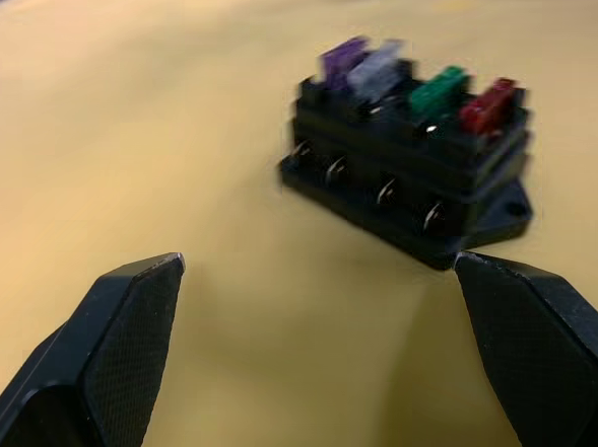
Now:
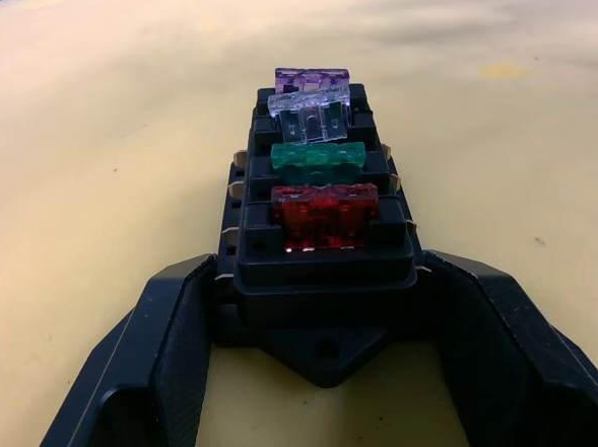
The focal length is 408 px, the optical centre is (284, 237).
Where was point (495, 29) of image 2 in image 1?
out of view
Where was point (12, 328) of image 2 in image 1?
[140, 235]
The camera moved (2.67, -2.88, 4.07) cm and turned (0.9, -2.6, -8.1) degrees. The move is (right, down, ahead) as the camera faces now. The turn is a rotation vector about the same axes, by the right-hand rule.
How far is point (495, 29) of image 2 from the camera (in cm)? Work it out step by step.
Match in image 1: out of view, so can't triangulate
Depth: about 21.8 cm
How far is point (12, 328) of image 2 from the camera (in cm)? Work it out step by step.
Match in image 1: (140, 235)
Lens distortion: small
Without the rotation = (140, 235) rotated by (-0.9, 2.6, 8.1) degrees = (162, 223)
Parallax in x = 162 - 12 = 150 px
Pixels from centre = 162 - 284 = -122 px
Depth = (focal length * move right - pixels from centre * move ahead) / parallax = (408 * 2.67 - (-122) * 4.07) / 150 = (1089.36 - (-496.54)) / 150 = 1585.9 / 150 = 10.6 cm
